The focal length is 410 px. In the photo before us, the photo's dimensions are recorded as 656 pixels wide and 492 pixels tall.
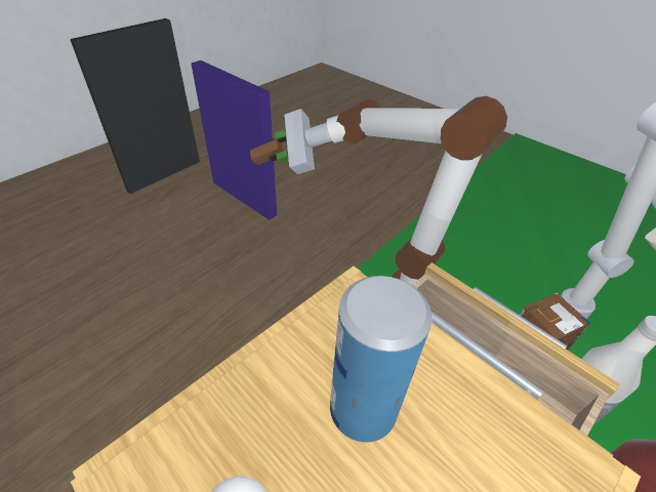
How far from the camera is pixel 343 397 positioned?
0.271 m

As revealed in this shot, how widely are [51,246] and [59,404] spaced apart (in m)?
0.965

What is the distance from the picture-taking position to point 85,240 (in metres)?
2.229

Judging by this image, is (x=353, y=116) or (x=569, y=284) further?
(x=569, y=284)

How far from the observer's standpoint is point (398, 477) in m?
0.291

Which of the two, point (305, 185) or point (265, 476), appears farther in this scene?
point (305, 185)

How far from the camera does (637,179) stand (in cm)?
66.8

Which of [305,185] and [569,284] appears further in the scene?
[305,185]

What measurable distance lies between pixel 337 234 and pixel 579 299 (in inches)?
60.71

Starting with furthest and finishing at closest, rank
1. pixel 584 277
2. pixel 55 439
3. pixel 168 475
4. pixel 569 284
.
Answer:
pixel 55 439, pixel 569 284, pixel 584 277, pixel 168 475

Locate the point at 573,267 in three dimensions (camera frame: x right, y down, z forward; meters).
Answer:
(0.625, 0.054, 1.041)

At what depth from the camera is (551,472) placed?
29.7cm

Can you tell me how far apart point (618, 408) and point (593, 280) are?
0.249 m

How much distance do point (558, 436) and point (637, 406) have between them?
0.639 m

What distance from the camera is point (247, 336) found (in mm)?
1832

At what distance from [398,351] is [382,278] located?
1.87 inches

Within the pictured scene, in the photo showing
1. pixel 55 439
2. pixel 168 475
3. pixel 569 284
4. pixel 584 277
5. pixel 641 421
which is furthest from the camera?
pixel 55 439

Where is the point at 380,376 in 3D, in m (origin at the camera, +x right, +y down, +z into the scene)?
(0.030, 0.075, 0.234)

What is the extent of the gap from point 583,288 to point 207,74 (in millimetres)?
1921

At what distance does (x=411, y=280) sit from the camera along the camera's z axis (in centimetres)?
88.7

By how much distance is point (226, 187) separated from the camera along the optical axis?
2556mm

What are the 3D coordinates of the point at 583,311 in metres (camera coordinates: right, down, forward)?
(0.561, 0.143, 0.897)

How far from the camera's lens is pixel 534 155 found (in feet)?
4.686
